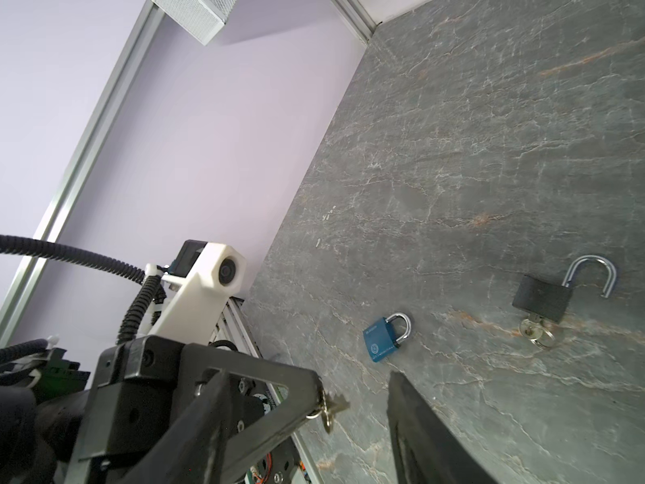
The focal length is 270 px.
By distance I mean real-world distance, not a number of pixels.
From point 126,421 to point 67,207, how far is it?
1.657 ft

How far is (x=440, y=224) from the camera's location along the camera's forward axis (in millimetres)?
341

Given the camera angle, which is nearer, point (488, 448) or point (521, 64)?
point (488, 448)

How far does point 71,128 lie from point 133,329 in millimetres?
484

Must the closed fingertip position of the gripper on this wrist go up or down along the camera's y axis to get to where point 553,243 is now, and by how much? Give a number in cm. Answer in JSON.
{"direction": "up", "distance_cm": 4.6}

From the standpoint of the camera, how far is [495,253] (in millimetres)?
286

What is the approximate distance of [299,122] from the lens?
2.104 ft

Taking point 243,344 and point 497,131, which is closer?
point 497,131

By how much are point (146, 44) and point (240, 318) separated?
53.3cm

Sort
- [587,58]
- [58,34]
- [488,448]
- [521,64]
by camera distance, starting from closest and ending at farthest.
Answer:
[488,448]
[587,58]
[521,64]
[58,34]

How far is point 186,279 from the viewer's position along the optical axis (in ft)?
0.618

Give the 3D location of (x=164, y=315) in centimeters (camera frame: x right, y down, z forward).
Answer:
(-10.4, 4.5, 17.3)

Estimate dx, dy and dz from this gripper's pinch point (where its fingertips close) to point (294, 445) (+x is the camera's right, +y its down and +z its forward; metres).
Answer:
(-0.034, 0.219, 0.291)

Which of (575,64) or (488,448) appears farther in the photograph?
(575,64)

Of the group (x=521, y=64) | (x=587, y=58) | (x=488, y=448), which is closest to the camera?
(x=488, y=448)

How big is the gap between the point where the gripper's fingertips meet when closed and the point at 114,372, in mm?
104

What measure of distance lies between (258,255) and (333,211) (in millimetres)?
262

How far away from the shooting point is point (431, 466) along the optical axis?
66 millimetres

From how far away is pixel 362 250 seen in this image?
1.376 feet

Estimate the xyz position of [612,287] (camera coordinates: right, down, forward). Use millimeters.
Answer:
(217, 32, 218)

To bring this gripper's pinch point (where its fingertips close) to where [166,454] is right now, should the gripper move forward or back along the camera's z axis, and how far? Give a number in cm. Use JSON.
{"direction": "back", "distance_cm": 3.0}

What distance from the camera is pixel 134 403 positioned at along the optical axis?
0.426 feet

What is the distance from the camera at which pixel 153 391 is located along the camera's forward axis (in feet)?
0.454

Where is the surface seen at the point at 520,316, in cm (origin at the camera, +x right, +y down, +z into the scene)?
(17.5, 6.2, 25.3)

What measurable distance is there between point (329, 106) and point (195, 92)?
12.29 inches

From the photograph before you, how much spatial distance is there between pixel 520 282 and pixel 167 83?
0.619 metres

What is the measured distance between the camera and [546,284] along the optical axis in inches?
9.34
